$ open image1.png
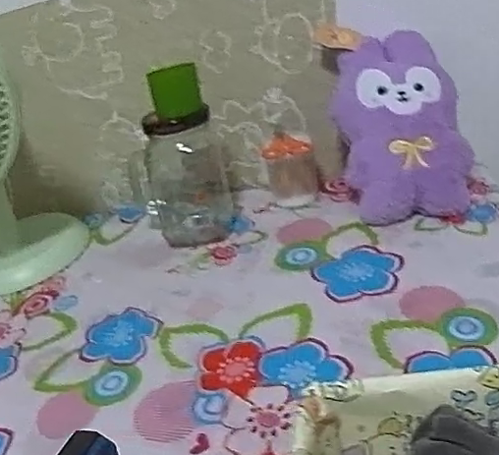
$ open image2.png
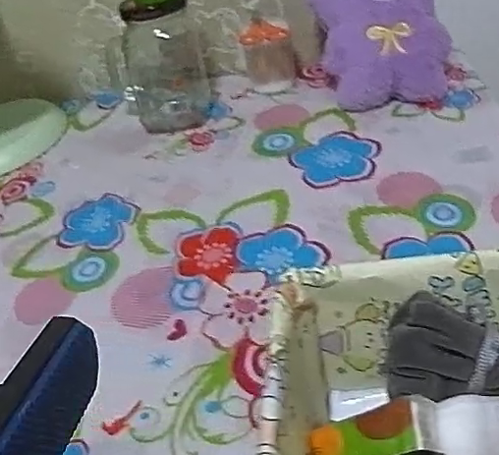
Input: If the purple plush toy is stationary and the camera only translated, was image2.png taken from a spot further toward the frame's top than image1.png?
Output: no
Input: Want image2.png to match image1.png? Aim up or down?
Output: up
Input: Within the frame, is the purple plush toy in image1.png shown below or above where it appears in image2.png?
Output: below
